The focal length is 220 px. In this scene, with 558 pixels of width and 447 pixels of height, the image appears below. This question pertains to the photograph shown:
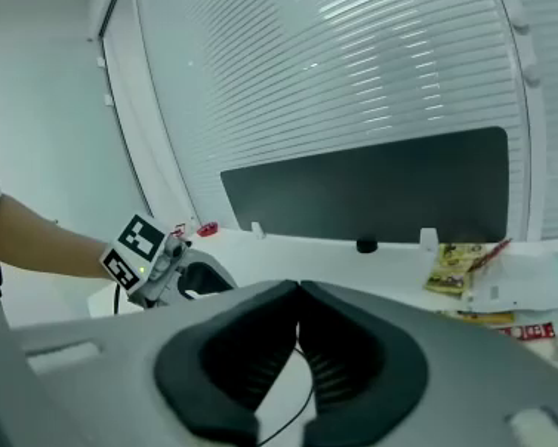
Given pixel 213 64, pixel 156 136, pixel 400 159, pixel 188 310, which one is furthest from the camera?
pixel 156 136

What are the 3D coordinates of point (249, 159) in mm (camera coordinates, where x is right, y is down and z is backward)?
(-98, -205, -700)

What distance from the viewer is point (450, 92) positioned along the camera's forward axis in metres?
0.298

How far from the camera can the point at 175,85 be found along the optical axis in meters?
0.777

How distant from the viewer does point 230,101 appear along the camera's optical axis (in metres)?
0.637

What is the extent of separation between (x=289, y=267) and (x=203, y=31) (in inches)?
31.53

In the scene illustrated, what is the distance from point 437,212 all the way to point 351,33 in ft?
1.390

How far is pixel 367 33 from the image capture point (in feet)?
1.065

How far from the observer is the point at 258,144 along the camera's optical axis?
64.7cm

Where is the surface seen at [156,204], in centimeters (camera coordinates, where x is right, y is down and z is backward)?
(-101.4, -11.9, -175.3)

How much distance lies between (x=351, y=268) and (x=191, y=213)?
0.893 metres

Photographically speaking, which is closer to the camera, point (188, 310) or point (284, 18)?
point (188, 310)

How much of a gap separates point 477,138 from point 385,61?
0.234 metres

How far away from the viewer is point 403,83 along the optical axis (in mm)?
341

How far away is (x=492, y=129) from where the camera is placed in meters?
0.261

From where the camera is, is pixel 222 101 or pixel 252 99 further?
pixel 222 101

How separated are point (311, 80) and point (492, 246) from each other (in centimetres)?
54.5

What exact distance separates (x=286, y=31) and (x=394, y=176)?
438mm

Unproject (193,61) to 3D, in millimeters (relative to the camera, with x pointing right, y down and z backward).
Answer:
(-331, -571, -654)

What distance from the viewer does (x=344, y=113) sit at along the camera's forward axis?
17.55 inches

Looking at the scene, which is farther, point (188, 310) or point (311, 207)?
point (311, 207)

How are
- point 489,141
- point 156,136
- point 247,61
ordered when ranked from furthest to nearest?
point 156,136 > point 247,61 > point 489,141

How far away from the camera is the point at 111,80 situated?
136.2 centimetres
